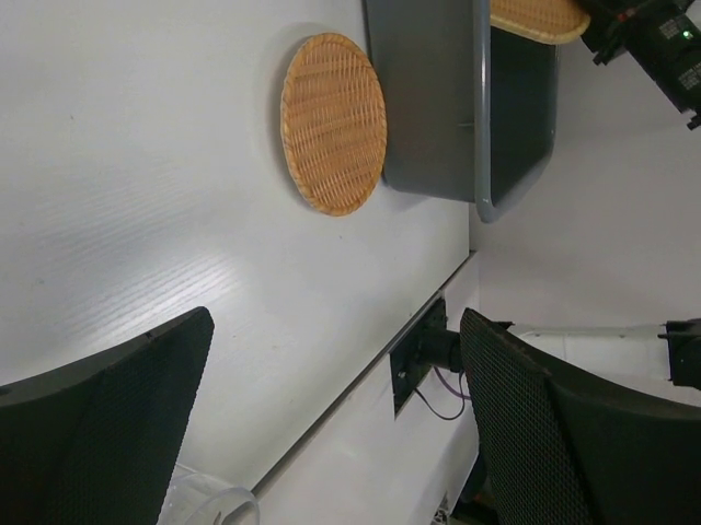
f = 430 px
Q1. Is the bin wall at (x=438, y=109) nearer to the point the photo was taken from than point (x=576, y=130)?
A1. Yes

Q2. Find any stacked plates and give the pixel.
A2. No stacked plates in view

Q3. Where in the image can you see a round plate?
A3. (x=333, y=123)

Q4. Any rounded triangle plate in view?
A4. No

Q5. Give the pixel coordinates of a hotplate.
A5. Not in the image

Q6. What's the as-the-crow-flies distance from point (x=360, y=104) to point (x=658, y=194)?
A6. Approx. 53.8 cm

